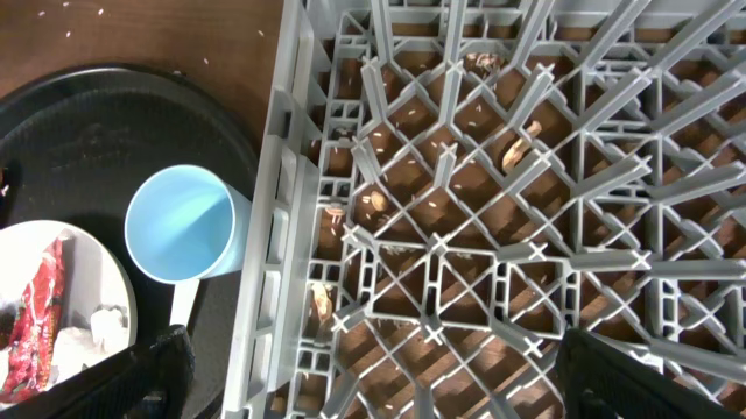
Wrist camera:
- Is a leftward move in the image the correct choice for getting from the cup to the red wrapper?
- yes
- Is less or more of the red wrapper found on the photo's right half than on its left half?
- less
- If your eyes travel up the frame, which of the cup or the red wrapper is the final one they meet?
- the cup
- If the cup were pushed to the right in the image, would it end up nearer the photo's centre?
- yes
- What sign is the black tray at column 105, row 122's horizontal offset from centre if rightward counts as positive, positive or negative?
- negative
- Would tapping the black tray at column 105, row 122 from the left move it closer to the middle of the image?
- yes
